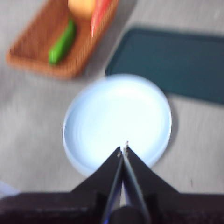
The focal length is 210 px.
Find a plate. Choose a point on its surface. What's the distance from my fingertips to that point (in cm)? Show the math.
Where the fingertips would meet: pixel (124, 161), depth: about 12.3 cm
Plate: pixel (114, 117), depth: about 41.0 cm
Forward = object depth - fingertip depth = 41.0 - 12.3 = 28.7 cm
Right of the fingertips: about -1.7 cm
Down from the fingertips: about -1.9 cm
Total distance = sqrt(forward^2 + right^2 + down^2) = sqrt(28.7^2 + (-1.7)^2 + (-1.9)^2) = 28.8 cm
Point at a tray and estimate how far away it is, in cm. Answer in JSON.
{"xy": [180, 63], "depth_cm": 42.7}
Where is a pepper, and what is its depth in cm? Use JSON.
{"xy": [62, 42], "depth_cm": 48.3}
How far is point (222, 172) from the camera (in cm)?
32.3
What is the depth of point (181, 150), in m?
0.352
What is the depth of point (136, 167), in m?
0.100
